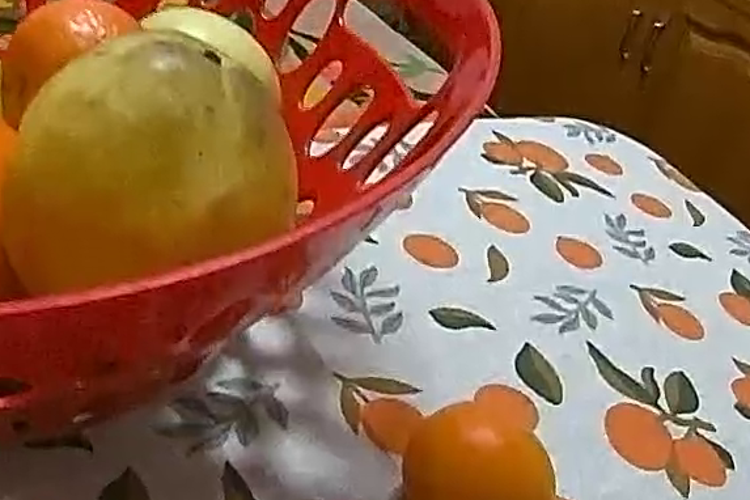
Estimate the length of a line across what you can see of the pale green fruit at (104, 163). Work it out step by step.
Actual span ≈ 5.4 cm
Endpoints: (5, 190), (281, 116)
Apparent span = √((281 - 5)² + (190 - 116)²) = 286 px
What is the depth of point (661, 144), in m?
1.310
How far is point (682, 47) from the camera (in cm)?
120.8
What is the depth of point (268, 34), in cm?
25.8
